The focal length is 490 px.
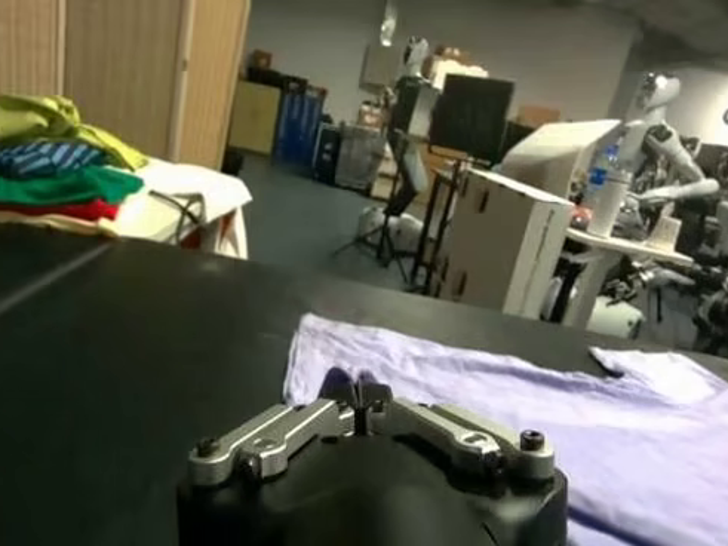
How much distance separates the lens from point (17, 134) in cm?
59.1

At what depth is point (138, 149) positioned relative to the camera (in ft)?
6.534

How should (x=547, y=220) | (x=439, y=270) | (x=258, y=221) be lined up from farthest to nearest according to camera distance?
(x=258, y=221) → (x=439, y=270) → (x=547, y=220)

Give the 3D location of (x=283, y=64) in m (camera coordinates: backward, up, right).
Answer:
(-7.025, 3.029, -1.178)

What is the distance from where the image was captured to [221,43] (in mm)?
2192

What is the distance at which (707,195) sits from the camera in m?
2.557

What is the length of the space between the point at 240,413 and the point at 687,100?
23.491ft

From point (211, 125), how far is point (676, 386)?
89.08 inches

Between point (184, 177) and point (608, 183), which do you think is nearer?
point (184, 177)

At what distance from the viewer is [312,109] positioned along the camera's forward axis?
7104 mm

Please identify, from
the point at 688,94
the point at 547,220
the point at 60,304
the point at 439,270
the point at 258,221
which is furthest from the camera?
the point at 688,94

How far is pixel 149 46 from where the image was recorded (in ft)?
6.171

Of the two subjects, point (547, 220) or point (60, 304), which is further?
point (547, 220)

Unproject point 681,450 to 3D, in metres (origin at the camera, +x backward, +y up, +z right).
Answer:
(-0.409, -0.144, 0.258)

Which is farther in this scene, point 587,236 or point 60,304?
point 587,236

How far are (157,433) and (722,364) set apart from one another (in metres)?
0.684

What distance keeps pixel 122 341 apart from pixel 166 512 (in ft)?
0.574

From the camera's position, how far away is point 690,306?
4.070 m

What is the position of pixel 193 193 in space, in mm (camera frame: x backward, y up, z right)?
(-846, 140, -304)

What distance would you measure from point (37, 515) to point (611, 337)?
63.5 centimetres

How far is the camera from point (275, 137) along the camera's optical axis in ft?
23.930

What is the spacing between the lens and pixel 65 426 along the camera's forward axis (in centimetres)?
27.8

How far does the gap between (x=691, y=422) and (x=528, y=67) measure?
22.818ft
